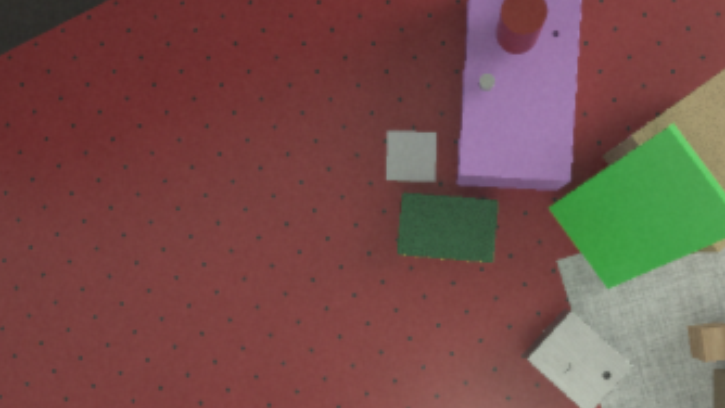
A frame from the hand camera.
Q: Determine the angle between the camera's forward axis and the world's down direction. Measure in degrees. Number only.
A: 10
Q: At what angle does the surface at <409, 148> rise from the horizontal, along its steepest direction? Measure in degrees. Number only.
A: 0
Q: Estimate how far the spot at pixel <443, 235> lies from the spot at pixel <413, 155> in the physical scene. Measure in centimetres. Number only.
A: 8
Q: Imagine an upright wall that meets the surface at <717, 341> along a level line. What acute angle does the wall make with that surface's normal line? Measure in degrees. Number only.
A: 0
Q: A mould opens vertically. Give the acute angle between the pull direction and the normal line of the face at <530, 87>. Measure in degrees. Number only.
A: 0
